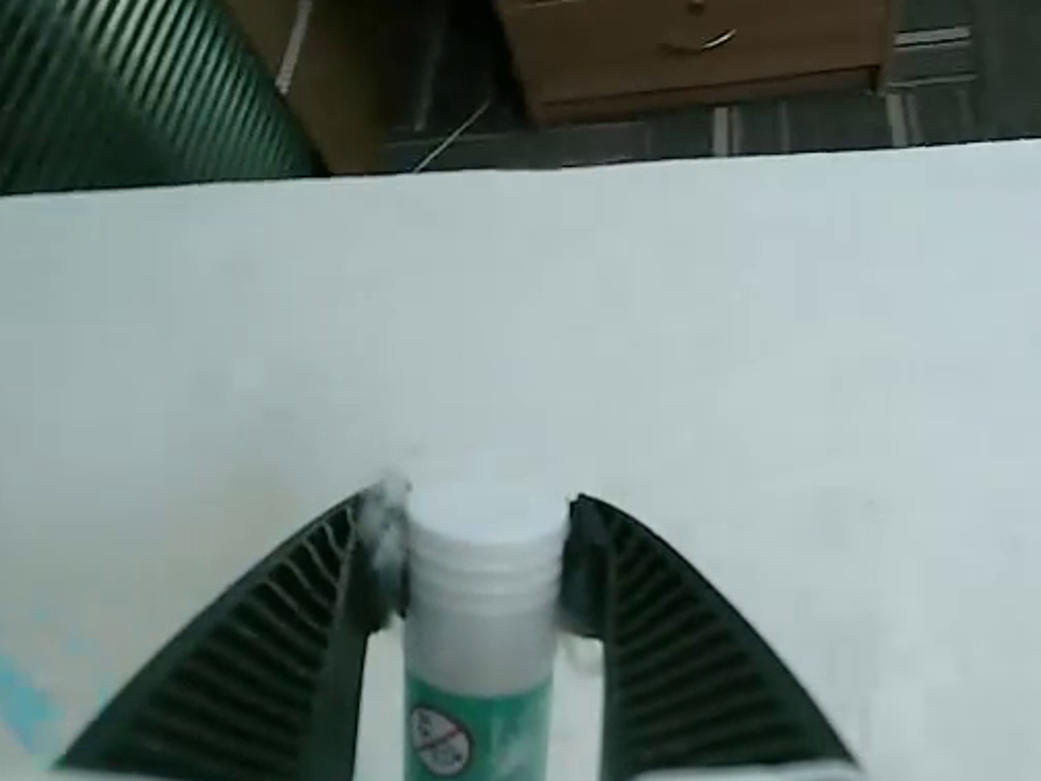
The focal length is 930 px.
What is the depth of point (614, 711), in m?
0.093
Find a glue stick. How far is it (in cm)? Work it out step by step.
Position in the image: (484, 544)
Opposite edges: (406, 684), (549, 686)
Size in pixels = sqrt((549 - 406)^2 + (686 - 684)^2) = 143 px
Real size: about 2.0 cm
Distance = focal length * real size / size in pixels = 930 * 2.0 / 143 = 13.0 cm
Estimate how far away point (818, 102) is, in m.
1.393
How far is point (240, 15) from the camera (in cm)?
118.5
